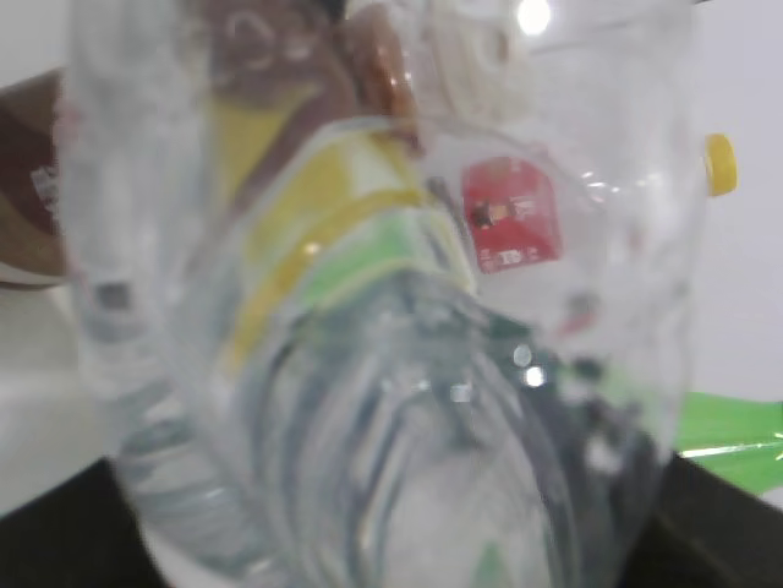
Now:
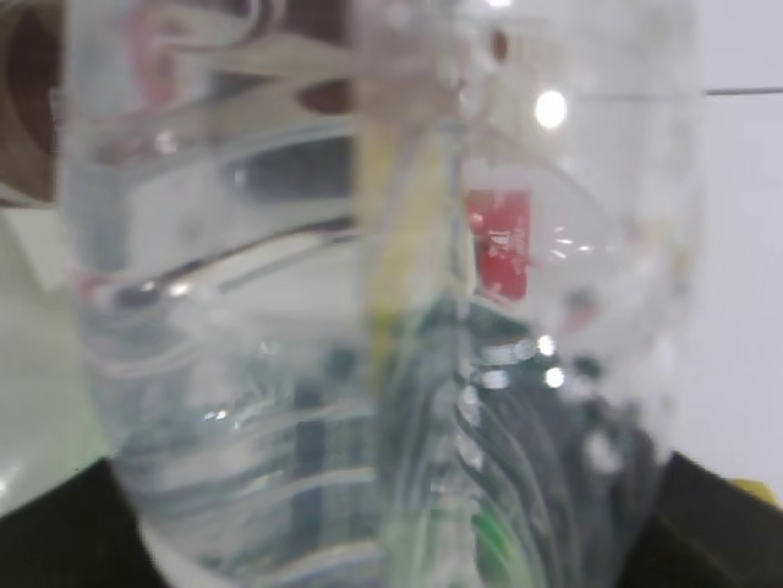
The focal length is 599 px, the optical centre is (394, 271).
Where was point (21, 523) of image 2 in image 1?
on the gripper
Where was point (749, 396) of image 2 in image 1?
out of view
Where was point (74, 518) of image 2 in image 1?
on the gripper
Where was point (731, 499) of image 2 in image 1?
on the gripper
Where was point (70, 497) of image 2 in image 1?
on the gripper
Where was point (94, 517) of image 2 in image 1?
on the gripper
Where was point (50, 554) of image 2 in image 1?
on the gripper
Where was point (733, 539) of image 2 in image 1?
on the gripper
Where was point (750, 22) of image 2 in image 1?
out of view
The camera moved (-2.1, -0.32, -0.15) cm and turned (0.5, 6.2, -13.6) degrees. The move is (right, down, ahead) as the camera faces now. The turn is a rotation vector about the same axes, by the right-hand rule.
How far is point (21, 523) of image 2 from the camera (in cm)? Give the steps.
In image 1: it moves with the camera, so can't triangulate
Estimated depth ≈ 6.6 cm
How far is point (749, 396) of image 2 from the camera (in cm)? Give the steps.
In image 1: out of view, so can't triangulate
Estimated depth ≈ 32.8 cm
